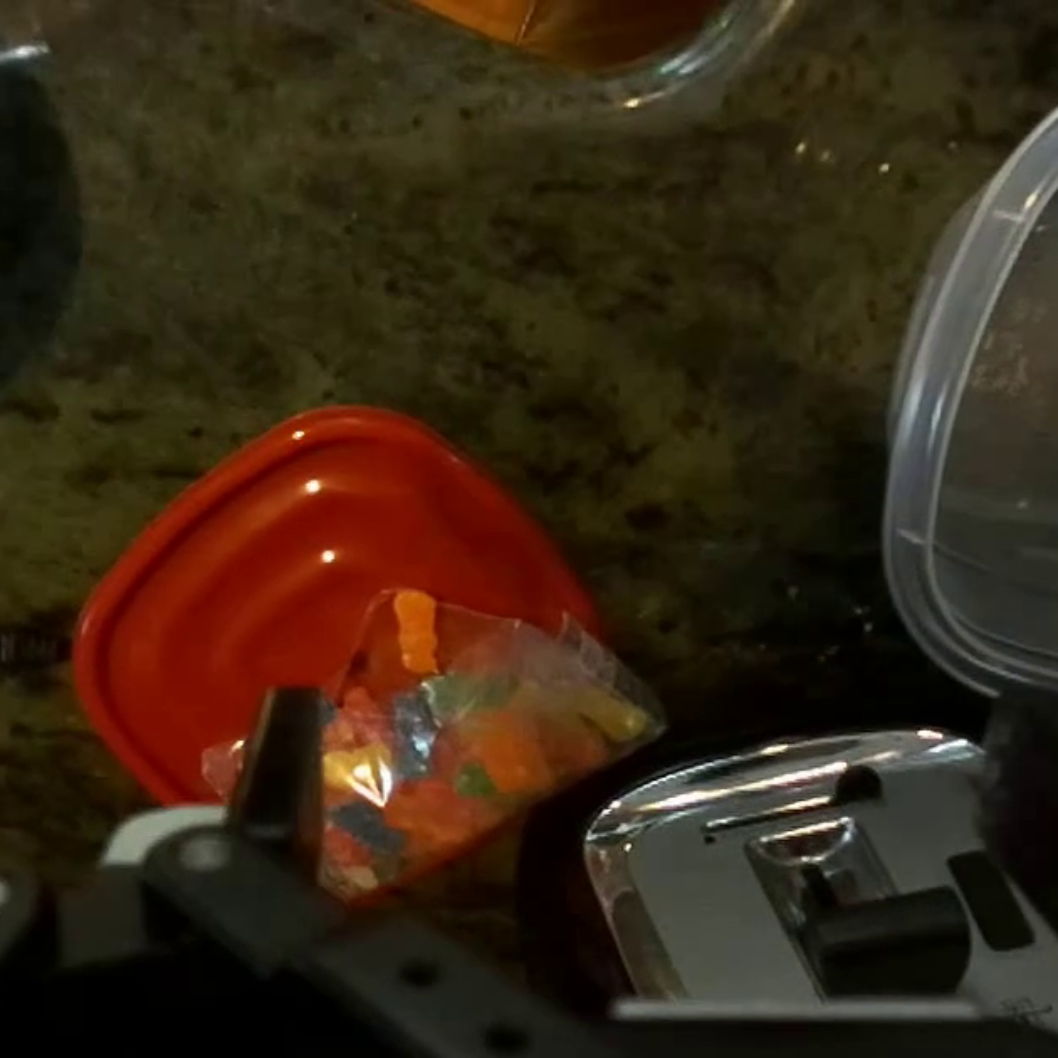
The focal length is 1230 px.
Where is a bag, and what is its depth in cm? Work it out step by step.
Position in the image: (449, 738)
Endpoints: (373, 604), (508, 822)
Apparent size = √((508 − 373)² + (822 − 604)²) = 256 px
Physical size ≈ 8.3 cm
Distance = focal length × physical size / apparent size = 1230 × 8.3 / 256 = 39.9 cm
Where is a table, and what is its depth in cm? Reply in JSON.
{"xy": [674, 455], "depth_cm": 39.2}
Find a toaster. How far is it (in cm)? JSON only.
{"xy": [722, 906], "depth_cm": 35.5}
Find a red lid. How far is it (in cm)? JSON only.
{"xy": [219, 605], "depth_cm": 39.6}
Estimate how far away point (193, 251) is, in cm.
36.1
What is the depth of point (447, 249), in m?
0.36
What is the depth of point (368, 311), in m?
0.37
